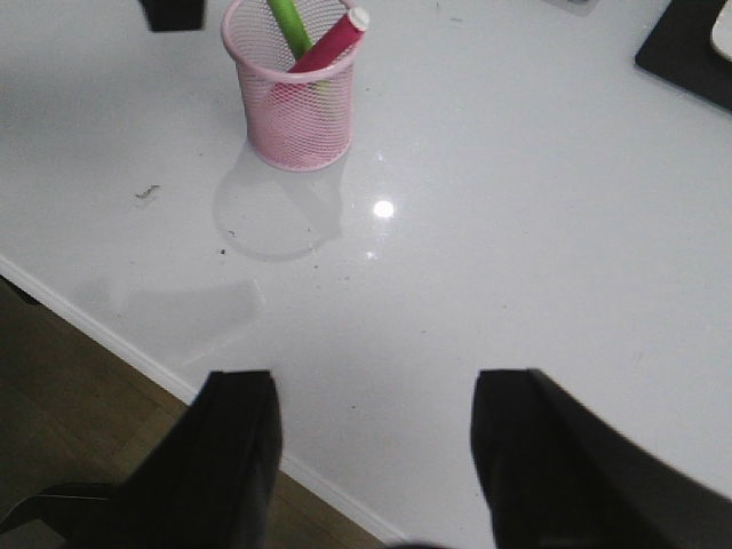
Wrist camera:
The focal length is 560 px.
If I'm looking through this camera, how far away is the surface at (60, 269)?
About 378 millimetres.
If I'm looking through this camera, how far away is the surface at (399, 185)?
About 426 millimetres.
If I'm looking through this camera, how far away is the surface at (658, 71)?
About 496 millimetres.
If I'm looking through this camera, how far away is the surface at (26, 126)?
About 430 millimetres.
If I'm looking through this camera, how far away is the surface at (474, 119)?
About 462 millimetres.
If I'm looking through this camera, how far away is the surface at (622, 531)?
About 70 millimetres.
